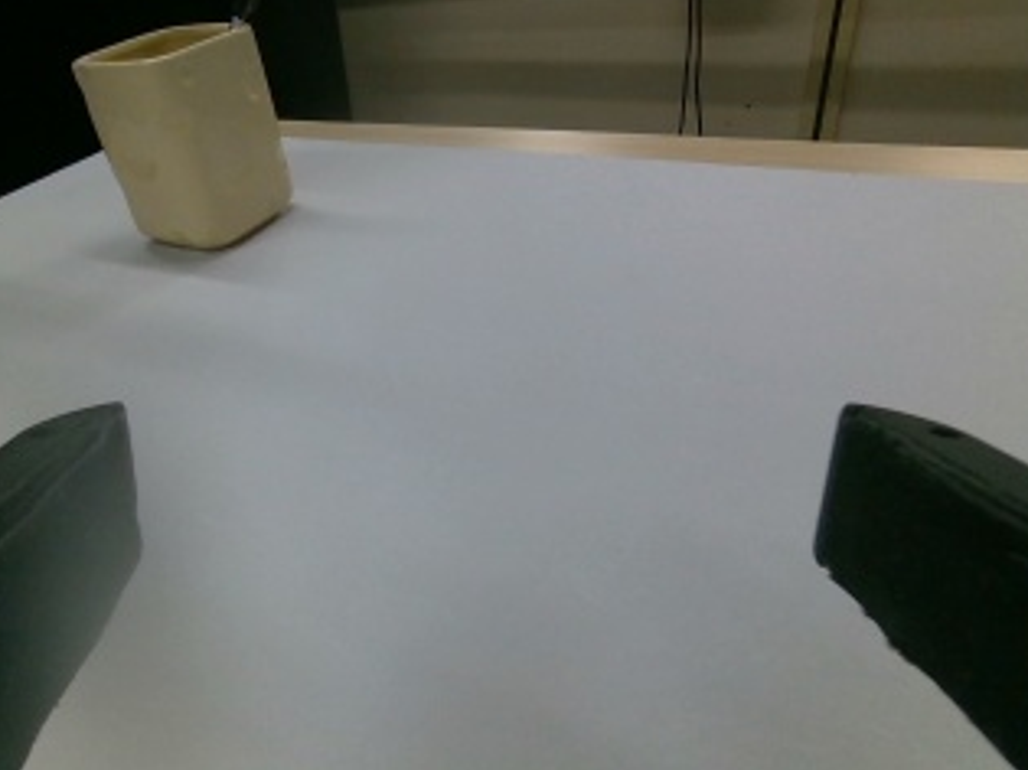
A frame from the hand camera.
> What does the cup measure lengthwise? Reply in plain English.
The maximum extent of the cup is roughly 13.9 cm.
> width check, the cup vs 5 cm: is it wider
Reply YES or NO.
YES
